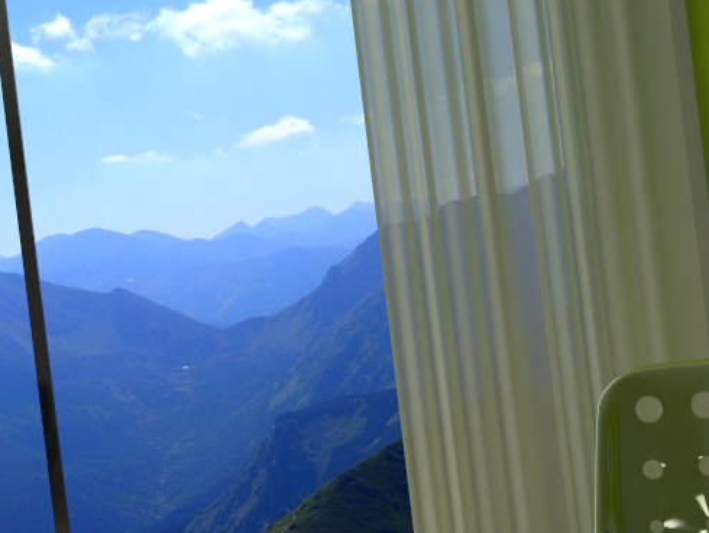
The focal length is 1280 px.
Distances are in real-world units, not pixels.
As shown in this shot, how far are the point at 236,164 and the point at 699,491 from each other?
8210 millimetres

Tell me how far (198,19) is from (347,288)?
2459 millimetres

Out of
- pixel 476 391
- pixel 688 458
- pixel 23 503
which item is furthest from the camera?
pixel 23 503

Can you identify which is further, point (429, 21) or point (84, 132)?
point (84, 132)

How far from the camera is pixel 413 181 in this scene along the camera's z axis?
13.4ft

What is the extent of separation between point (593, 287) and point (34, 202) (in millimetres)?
6719

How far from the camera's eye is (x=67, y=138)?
1007 centimetres

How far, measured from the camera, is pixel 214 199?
1024 centimetres

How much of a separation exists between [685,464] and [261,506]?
26.7 ft

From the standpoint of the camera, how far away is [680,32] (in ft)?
14.4

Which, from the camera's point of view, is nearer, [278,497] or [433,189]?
[433,189]

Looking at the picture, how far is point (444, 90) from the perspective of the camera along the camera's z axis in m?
4.08

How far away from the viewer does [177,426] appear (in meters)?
10.1

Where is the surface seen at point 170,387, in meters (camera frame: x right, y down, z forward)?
(-1.47, 0.96, 10.13)

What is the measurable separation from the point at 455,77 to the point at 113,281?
252 inches

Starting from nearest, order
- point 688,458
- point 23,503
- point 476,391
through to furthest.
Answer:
point 688,458 < point 476,391 < point 23,503

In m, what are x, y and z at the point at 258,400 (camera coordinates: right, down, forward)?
(-0.77, 1.07, 10.21)

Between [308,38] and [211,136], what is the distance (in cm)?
109

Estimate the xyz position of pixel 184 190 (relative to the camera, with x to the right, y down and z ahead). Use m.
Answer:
(-1.36, -0.61, 10.21)

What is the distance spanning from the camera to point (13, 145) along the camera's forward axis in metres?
3.98

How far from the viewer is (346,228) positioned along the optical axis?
403 inches

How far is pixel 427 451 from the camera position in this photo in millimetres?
4015
